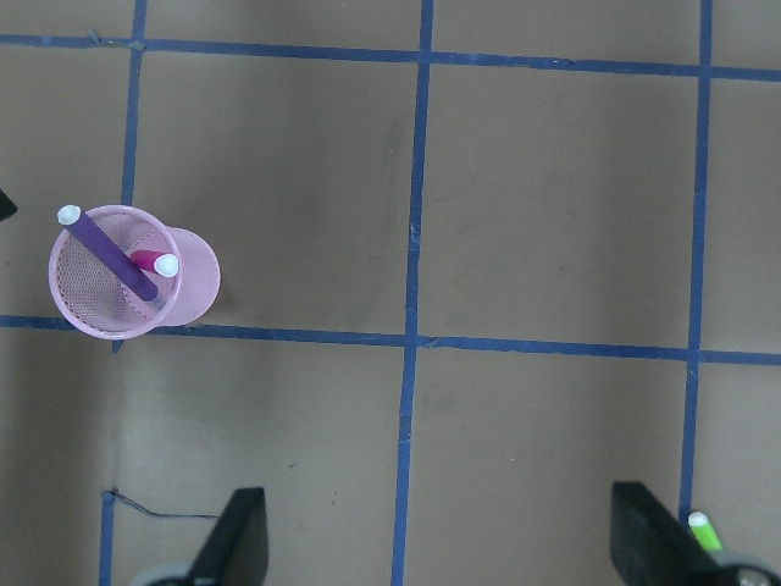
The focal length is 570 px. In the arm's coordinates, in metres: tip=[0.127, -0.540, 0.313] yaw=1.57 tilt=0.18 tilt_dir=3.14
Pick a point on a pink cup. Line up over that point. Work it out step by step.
Pink cup: at (93, 299)
Going straight down, the gripper lands at: (409, 387)
Error right in the picture ~ -0.234 m
Error up in the picture ~ 0.077 m
Picture right, in the arm's axes = (cos(yaw), sin(yaw)) = (cos(1.57), sin(1.57)) = (0.001, 1.000)
Picture up, in the arm's axes = (-sin(yaw), cos(yaw)) = (-1.000, 0.001)
Move = error right * picture right + error up * picture up = -0.234 * (0.001, 1.000) + 0.077 * (-1.000, 0.001) = (-0.077, -0.234) m
Target = tip + move = (0.127, -0.540) + (-0.077, -0.234) = (0.050, -0.774) m
Length of the move = sqrt((-0.077)**2 + (-0.234)**2) = 0.246 m
Lined up before the move (within 0.02 m)? 0.246 >= 0.02, so no
